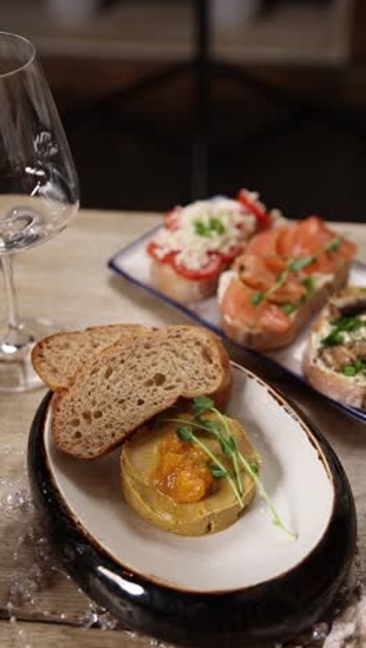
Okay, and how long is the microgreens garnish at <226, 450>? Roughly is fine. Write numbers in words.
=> nine centimetres
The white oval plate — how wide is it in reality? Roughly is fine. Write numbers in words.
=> seventeen centimetres
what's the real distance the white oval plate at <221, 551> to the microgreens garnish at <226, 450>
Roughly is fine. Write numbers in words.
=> six centimetres
